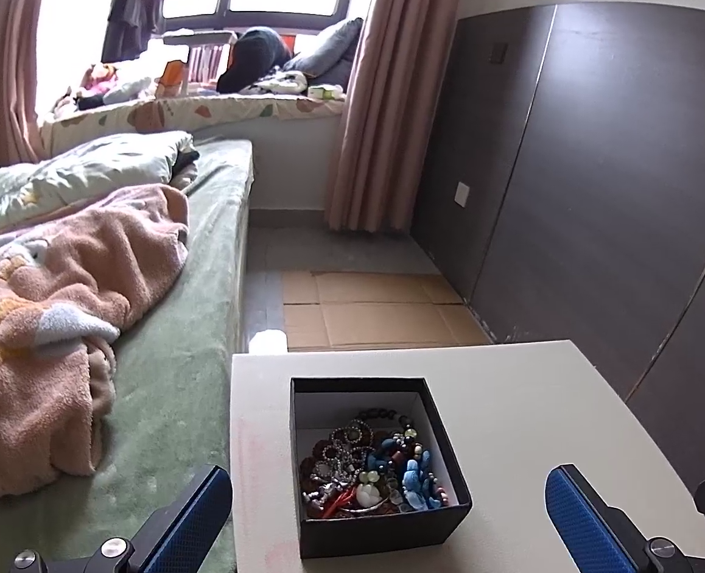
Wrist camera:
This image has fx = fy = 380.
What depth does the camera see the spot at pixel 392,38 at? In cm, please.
130.9 cm from the camera.
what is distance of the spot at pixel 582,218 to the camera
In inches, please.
Close to 32.4 in.
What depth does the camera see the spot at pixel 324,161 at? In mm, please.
The camera is 1682 mm from the spot at pixel 324,161.
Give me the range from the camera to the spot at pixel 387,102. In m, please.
The spot at pixel 387,102 sits about 1.458 m away.
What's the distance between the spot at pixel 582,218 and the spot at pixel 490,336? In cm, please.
My estimate is 54.3 cm.
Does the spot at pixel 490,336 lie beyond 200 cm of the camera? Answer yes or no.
no
